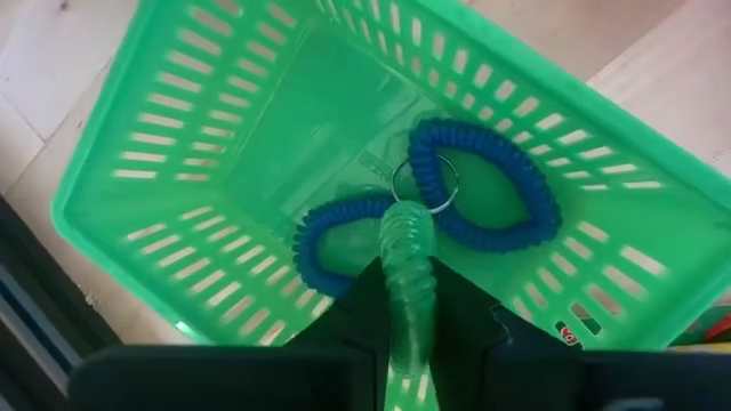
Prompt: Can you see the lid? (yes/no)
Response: no

